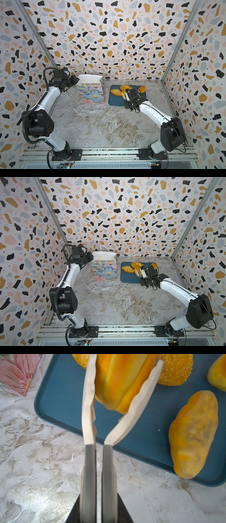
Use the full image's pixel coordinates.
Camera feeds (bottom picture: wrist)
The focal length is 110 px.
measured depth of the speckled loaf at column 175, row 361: 7.7 in
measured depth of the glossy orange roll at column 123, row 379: 3.8 in
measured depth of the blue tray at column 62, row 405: 8.7 in
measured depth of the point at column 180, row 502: 8.8 in
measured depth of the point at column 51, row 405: 8.7 in
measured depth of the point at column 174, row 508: 8.7 in
